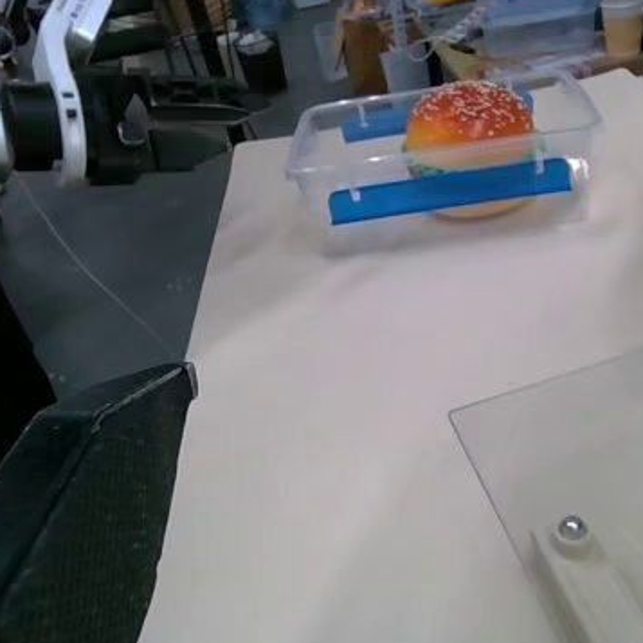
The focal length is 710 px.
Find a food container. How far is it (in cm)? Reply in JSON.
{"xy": [371, 197], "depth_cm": 43.9}
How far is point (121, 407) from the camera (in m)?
0.076
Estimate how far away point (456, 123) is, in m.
0.455
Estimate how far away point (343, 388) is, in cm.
36.3
